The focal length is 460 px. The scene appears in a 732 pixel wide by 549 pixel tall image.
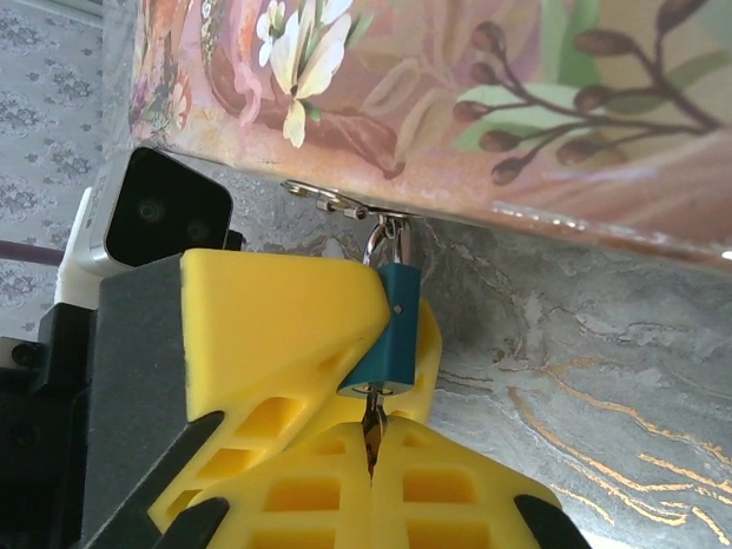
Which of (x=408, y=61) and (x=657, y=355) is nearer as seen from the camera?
(x=408, y=61)

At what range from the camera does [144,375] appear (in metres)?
0.084

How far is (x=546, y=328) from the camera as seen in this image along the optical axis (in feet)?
0.453

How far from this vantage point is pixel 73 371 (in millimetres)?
114

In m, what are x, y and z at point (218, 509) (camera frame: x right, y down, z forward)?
(-0.020, 0.032, 0.062)

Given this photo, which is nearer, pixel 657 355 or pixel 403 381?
pixel 403 381

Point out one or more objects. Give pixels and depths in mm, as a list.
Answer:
- key (373, 421): 91 mm

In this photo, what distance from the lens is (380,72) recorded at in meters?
0.072

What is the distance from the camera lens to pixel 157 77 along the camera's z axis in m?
0.147

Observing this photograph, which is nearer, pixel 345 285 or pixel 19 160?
pixel 345 285

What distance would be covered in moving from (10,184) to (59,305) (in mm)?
646

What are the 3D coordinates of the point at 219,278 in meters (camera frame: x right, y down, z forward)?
(-0.027, 0.001, 0.085)

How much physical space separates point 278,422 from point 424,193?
0.053 meters

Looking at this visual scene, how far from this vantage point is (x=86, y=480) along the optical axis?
3.34 inches

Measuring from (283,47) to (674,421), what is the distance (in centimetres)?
12.4

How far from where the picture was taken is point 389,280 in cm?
9.1

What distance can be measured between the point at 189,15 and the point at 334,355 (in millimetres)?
104

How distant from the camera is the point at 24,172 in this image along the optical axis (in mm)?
622
